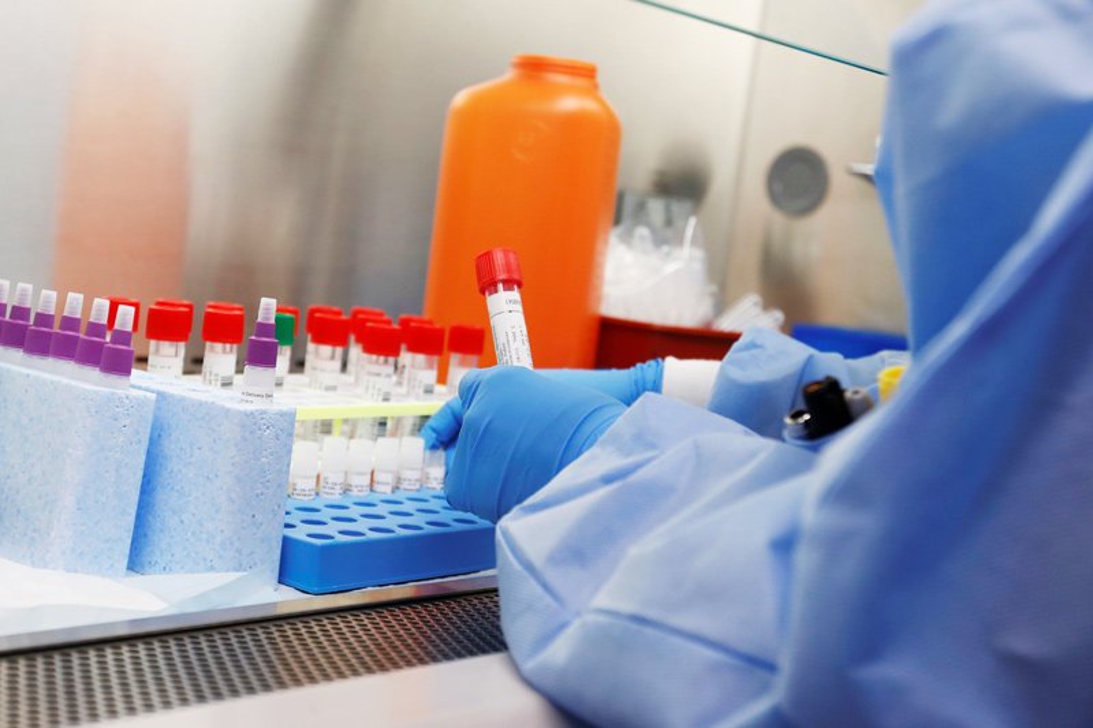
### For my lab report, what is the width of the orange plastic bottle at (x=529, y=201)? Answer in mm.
154 millimetres

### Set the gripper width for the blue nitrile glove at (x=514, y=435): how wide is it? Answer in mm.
107 millimetres

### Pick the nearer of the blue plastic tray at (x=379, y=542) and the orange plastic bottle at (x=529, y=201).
The blue plastic tray

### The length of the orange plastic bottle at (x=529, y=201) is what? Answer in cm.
26.7 centimetres

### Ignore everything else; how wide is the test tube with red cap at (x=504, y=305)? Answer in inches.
0.9 inches

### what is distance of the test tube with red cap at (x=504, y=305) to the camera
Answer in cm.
117.1 centimetres

